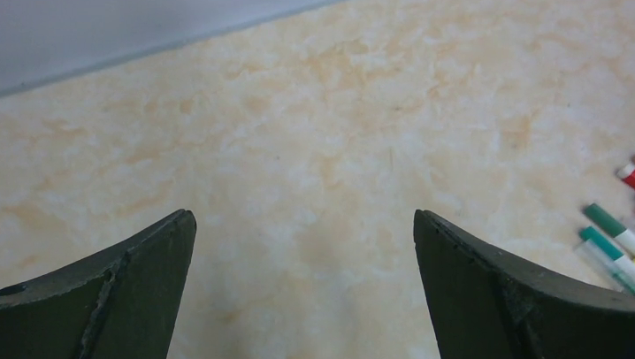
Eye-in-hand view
Q: Say which is nearer to the lens: the spot at (153, 346) or the spot at (88, 5).
A: the spot at (153, 346)
Q: Give me the direct distance from the spot at (153, 346) to the spot at (228, 203). (Unit: millimeters)
A: 240 mm
Q: Distance from camera to the spot at (302, 245): does it exceed 100 mm? (Y/N)
A: Y
Q: Report the depth value at the spot at (198, 82). (Unit: millimeters)
A: 411 mm
Q: If you stretched a string from the spot at (401, 57) straight to the spot at (198, 82), how long would it be (millimeters)?
A: 230 mm
Q: dist the spot at (88, 5) to the spot at (427, 329) (millimeters)?
A: 448 mm
